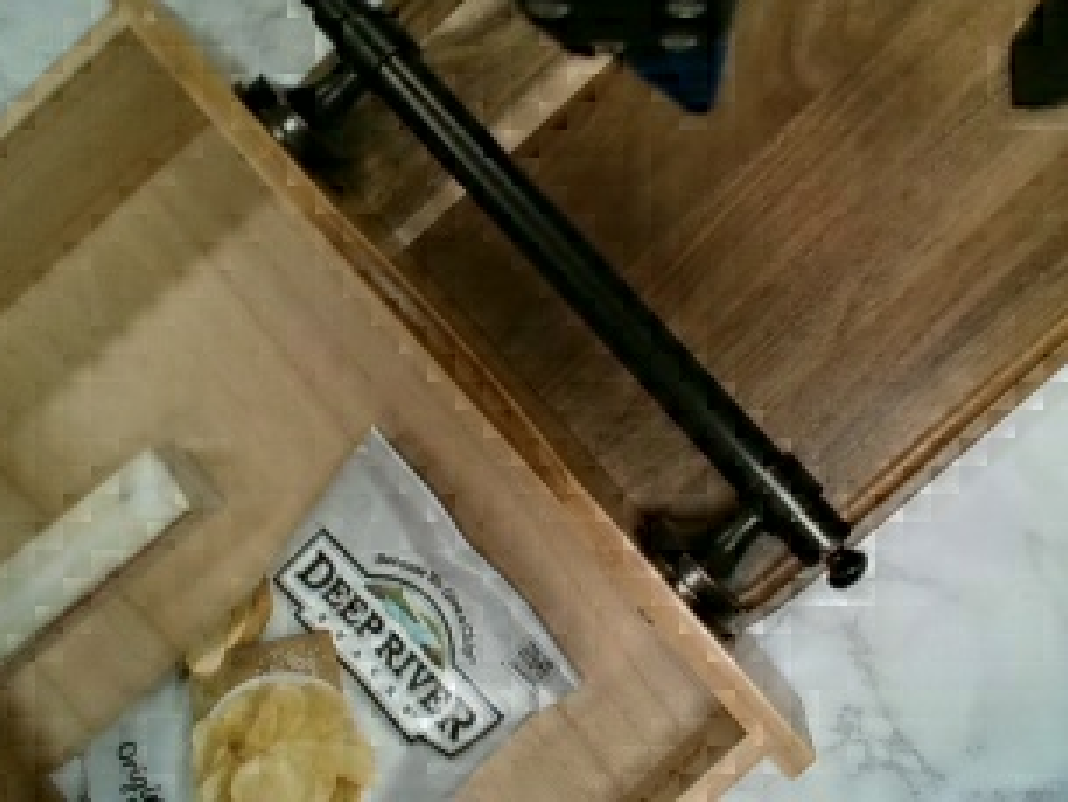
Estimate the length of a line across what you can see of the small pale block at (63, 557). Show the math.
Actual size ≈ 3.1 cm
Opposite edges: (42, 529), (91, 593)
Size in the image = √((91 − 42)² + (593 − 529)²) = 81 px
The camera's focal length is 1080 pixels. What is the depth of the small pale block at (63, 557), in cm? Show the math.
Depth = focal length × actual size / size in the image = 1080 × 3.1 / 81 = 41.3 cm
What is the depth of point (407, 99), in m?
0.405
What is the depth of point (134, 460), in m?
0.432
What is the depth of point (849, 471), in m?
0.448
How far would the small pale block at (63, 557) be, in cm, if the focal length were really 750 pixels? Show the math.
Depth = focal length × actual size / size in the image = 750 × 3.1 / 81 = 28.7 cm
